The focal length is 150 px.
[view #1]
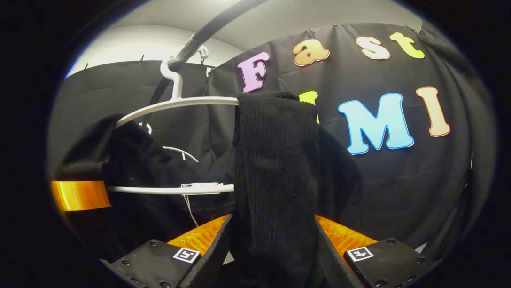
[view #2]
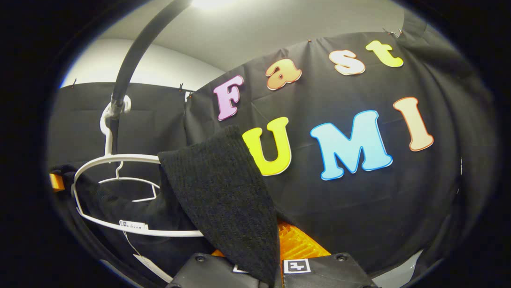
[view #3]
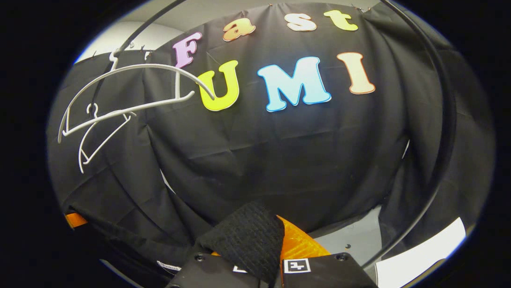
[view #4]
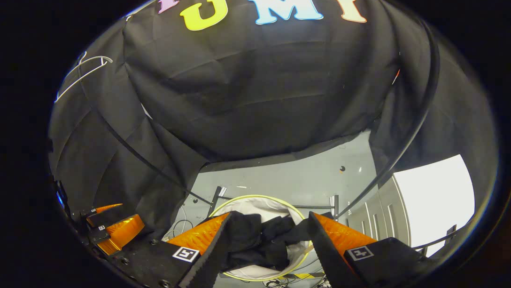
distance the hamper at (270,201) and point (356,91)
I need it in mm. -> approx 902mm
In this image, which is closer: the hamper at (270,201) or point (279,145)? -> Should be the hamper at (270,201).
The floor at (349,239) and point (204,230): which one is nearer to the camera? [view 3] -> The floor at (349,239), it seems.
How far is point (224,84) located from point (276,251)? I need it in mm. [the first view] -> Around 1167mm.
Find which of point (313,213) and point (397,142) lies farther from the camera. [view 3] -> Point (313,213) sits farther back.
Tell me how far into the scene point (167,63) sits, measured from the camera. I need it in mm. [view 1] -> Estimated at 140mm.
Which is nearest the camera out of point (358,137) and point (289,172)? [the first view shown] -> Pretty sure it's point (289,172).
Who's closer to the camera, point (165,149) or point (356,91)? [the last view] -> Going with point (356,91).
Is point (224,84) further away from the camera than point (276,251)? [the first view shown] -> Yep.
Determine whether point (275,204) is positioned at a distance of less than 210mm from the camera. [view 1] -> Yep.
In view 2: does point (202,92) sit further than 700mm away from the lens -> Yep.
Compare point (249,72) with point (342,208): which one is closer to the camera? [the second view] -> It looks like point (342,208) is nearer.
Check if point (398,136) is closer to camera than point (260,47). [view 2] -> Yep.
